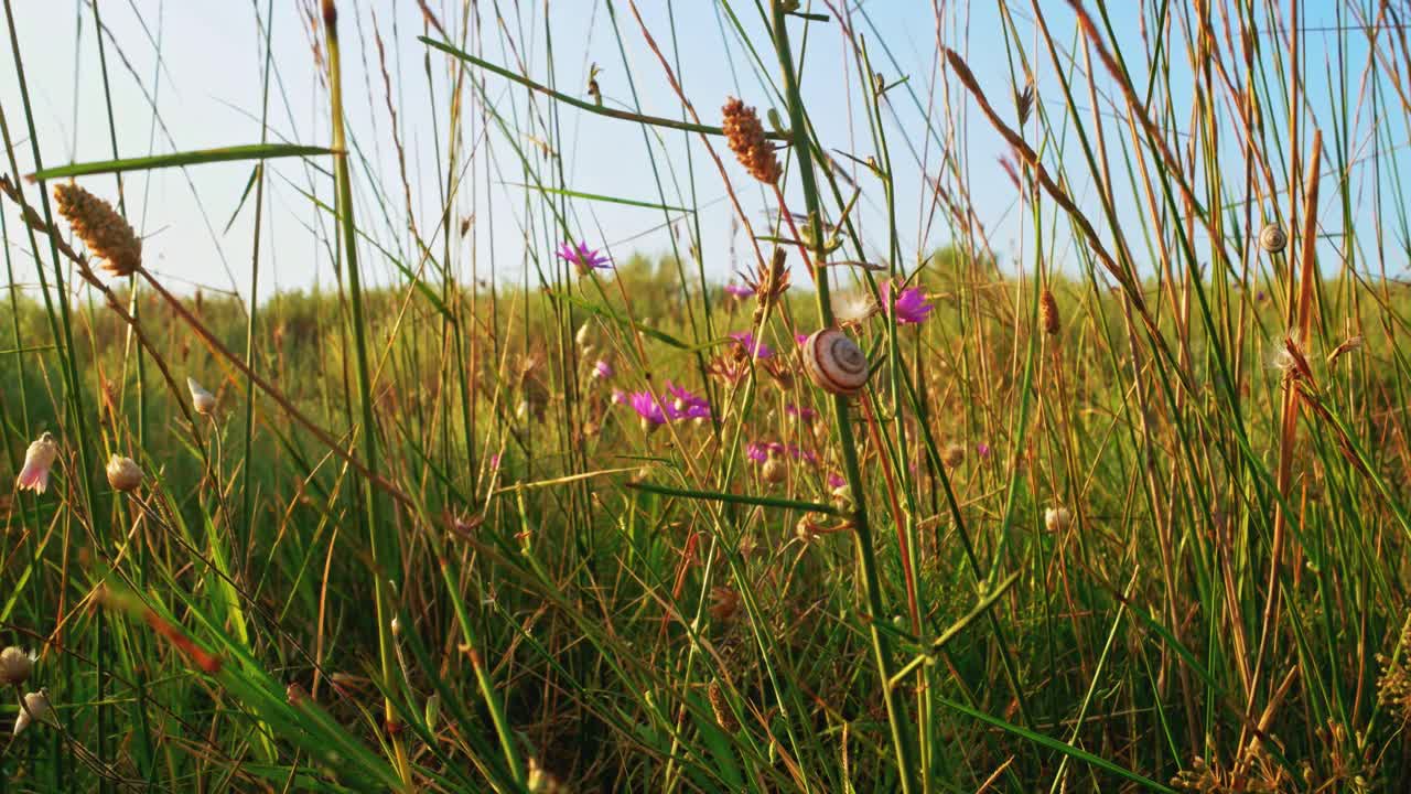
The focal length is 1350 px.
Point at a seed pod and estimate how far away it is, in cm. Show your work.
Position in the image: (100, 229)
Edge pixels: (58, 184), (137, 267)
Span in pixels = sqrt((137 - 58)^2 + (267 - 184)^2) = 115 px
Physical span: about 2.7 cm
Distance = focal length * physical span / span in pixels = 1350 * 2.7 / 115 = 31.7 cm
